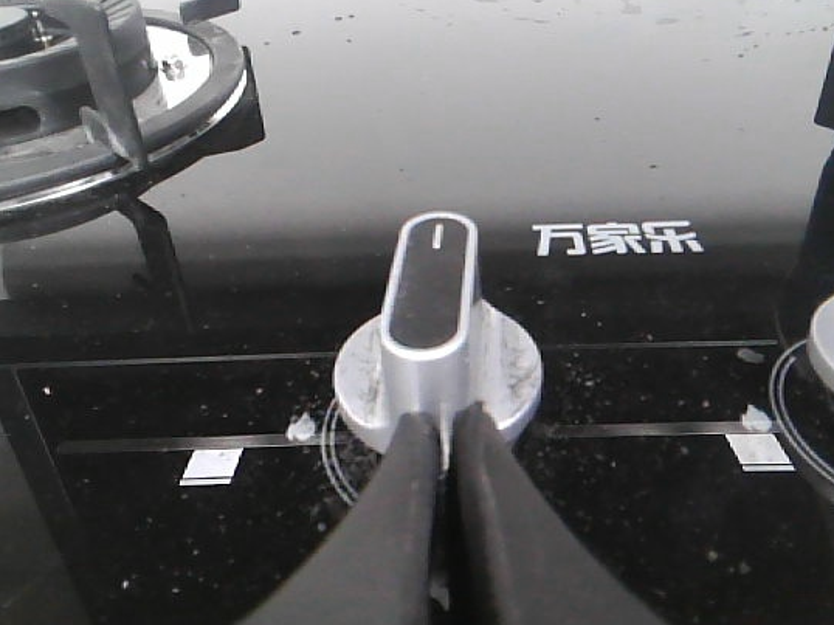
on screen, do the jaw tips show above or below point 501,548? above
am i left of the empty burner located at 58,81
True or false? false
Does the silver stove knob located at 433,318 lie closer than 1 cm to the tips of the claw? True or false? false
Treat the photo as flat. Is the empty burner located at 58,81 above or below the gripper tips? above
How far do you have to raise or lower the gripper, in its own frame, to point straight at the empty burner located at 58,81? up 3.1 cm
